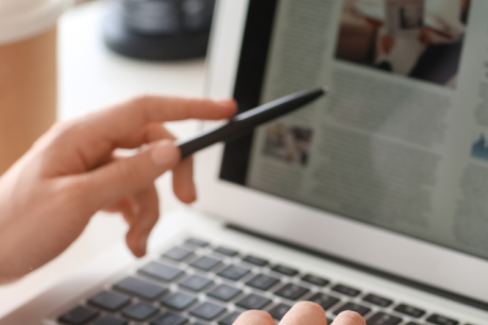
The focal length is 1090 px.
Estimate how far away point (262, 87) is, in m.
0.62
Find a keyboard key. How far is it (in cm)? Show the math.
Location: (140, 288)
Edges: (115, 284), (165, 292)
Size in pixels = √((165 - 115)² + (292 - 284)²) = 51 px
True size ≈ 2.6 cm
Depth = focal length · true size / size in pixels = 1090 · 2.6 / 51 = 55.6 cm
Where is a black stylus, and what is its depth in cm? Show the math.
Location: (249, 121)
Edges: (181, 150), (325, 88)
Size in pixels = √((325 - 181)² + (150 - 88)²) = 157 px
True size ≈ 8.4 cm
Depth = focal length · true size / size in pixels = 1090 · 8.4 / 157 = 58.3 cm
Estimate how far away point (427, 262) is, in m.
0.58
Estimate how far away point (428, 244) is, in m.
0.58
